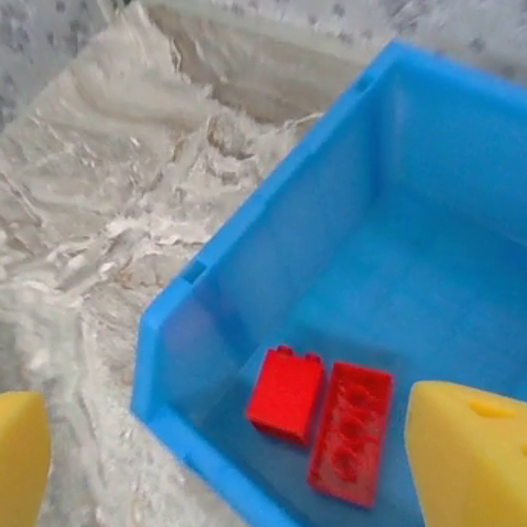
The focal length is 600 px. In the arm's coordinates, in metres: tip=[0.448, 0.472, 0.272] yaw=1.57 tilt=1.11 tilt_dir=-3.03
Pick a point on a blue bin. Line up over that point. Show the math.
Blue bin: pixel (469, 229)
Spot straight below the gripper: below the image
Error right in the image ≈ 0.105 m
Error up in the image ≈ 0.177 m
Image right, in the arm's axes = (cos(yaw), sin(yaw)) = (cos(1.57), sin(1.57)) = (0.001, 1.000)
Image up, in the arm's axes = (-sin(yaw), cos(yaw)) = (-1.000, 0.001)
Move = error right * image right + error up * image up = 0.105 * (0.001, 1.000) + 0.177 * (-1.000, 0.001) = (-0.177, 0.105) m
New position = tip + move = (0.448, 0.472) + (-0.177, 0.105) = (0.271, 0.577) m
Distance to move = sqrt((-0.177)^2 + 0.105^2) = 0.206 m
Lined up before moving (within 0.02 m)? 0.206 >= 0.02, so no
